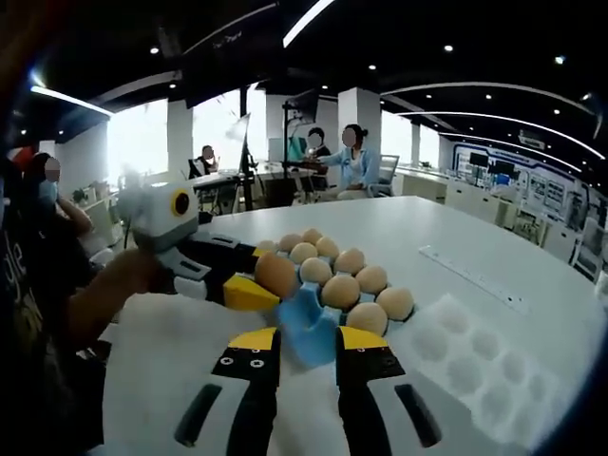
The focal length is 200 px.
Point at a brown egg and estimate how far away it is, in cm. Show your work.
Position in the image: (275, 271)
Edge pixels: (256, 262), (295, 285)
Span in the image = √((295 - 256)² + (285 - 262)²) = 45 px
Real span ≈ 4.2 cm
Distance = focal length × real span / span in the image = 200 × 4.2 / 45 = 18.7 cm
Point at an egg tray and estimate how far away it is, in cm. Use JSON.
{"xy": [309, 323], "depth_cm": 19.5}
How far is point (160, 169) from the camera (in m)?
3.366
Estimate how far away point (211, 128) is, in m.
3.627
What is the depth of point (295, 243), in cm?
32.0
